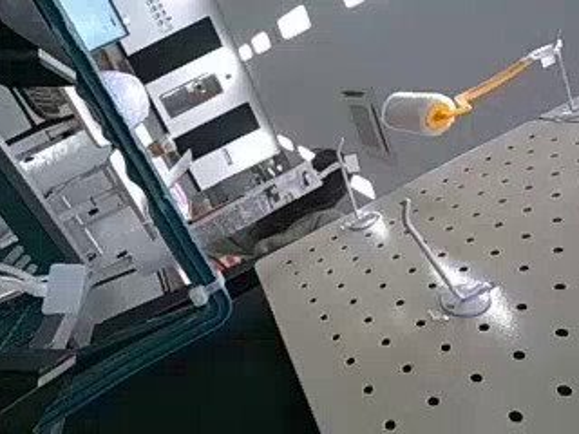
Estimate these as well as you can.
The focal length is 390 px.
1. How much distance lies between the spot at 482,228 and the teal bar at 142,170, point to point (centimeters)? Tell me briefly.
roughly 30.7 centimeters
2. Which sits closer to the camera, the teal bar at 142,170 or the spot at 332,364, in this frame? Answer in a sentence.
That would be the teal bar at 142,170.
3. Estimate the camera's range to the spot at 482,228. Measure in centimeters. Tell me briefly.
Looks like 36.1 centimeters.
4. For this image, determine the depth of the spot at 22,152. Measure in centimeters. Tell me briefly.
Estimated at 135.7 centimeters.
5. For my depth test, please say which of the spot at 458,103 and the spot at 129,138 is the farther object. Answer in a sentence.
It's the spot at 458,103.
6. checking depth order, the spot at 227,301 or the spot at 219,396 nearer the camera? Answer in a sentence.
It looks like the spot at 227,301 is nearer.
